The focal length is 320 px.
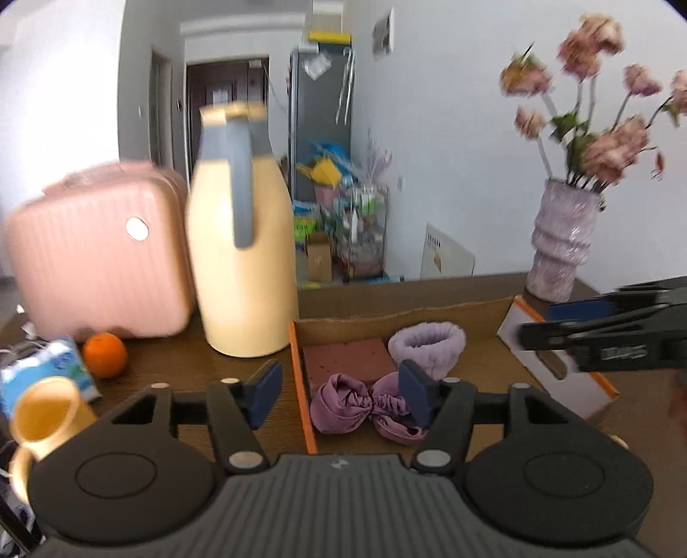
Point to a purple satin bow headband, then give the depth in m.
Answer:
(365, 407), 0.289 m

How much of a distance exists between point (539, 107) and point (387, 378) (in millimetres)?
939

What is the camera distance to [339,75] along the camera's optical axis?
2.407 meters

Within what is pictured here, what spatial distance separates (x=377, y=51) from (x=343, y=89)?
734mm

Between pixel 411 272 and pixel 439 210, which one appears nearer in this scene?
pixel 439 210

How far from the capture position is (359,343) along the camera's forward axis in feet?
1.265

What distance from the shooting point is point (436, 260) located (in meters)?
1.475

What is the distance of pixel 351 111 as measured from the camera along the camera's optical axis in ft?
8.461

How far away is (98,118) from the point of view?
1.663 m

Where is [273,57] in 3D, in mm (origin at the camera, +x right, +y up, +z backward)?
(-931, 3121, -3464)

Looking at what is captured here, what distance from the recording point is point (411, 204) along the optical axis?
170.4 centimetres

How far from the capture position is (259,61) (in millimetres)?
3470

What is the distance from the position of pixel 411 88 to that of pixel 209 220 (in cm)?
164.3

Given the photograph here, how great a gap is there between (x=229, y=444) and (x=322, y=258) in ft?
6.805

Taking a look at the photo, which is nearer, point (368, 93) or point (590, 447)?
point (590, 447)

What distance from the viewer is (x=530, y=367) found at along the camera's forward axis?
14.94 inches

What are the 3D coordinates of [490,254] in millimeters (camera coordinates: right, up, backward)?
(546, 122, -1087)

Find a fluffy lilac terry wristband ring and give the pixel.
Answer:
(429, 341)

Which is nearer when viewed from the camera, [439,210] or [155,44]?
[439,210]
